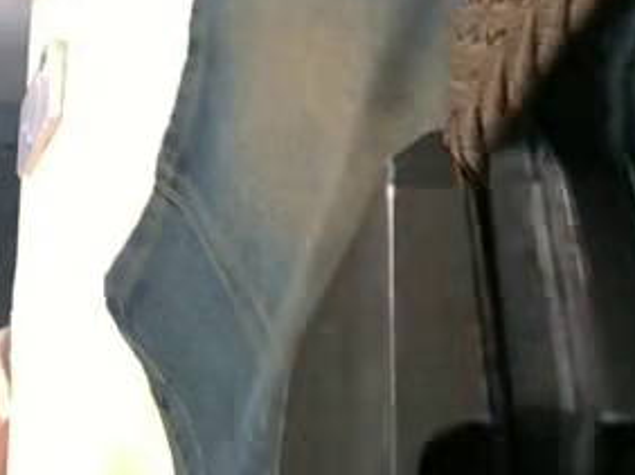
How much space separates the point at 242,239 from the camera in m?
0.261

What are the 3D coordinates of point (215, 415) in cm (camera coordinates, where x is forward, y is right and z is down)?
(27.3, -2.9, 5.0)

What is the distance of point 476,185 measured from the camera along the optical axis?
76mm

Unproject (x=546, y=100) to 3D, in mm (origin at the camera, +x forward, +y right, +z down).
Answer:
(78, 21, -12)

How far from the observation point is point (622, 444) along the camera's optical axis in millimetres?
57

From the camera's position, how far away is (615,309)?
0.062 metres

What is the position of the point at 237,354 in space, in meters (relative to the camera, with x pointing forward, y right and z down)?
(0.258, -0.021, 0.031)

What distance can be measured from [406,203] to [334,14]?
138 mm

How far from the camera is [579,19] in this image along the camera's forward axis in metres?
0.073

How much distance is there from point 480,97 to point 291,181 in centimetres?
15.2

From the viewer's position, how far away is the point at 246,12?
27.0cm

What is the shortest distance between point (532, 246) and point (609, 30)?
0.021 m

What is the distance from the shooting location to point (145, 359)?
341 millimetres

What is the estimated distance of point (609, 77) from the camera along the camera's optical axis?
0.246 feet

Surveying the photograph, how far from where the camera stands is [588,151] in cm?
7.6

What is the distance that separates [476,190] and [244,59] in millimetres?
205
